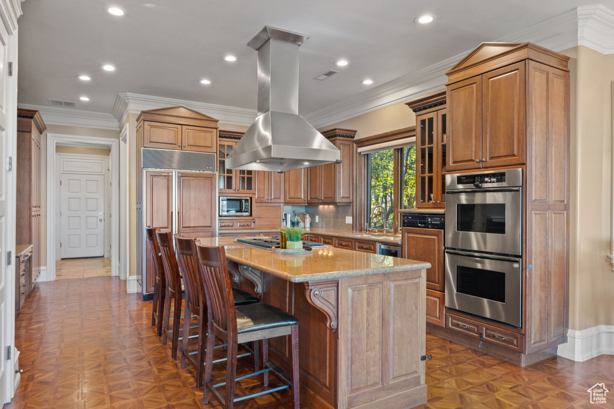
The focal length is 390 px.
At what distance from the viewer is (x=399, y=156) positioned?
17.2 ft

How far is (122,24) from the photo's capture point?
343 cm

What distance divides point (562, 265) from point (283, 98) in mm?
2783

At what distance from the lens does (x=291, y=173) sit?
651 centimetres

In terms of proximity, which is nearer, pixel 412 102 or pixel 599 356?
pixel 599 356

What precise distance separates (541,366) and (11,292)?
3870 millimetres

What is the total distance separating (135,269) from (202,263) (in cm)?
400

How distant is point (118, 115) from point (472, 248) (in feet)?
19.1

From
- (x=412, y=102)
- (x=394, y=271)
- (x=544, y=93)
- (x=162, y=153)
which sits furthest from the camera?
(x=162, y=153)

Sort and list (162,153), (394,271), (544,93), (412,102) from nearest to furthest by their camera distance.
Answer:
(394,271) → (544,93) → (412,102) → (162,153)

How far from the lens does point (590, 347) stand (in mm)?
3268

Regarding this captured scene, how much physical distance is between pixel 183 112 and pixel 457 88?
12.3 feet

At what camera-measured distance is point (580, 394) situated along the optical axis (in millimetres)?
2582

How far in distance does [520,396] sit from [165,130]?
16.3ft

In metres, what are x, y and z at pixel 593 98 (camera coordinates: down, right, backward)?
(-0.89, 2.42, -3.30)

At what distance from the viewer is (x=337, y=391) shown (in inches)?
85.0

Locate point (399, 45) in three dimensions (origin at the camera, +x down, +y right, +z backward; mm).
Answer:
(-1564, 912, -3854)

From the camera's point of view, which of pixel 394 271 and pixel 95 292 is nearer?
pixel 394 271

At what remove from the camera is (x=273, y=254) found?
2930 mm

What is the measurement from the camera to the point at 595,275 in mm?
3336

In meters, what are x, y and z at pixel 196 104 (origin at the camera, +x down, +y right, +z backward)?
(-1.56, -1.72, -6.10)

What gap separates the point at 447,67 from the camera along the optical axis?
4.26 meters

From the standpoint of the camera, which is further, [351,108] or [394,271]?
[351,108]
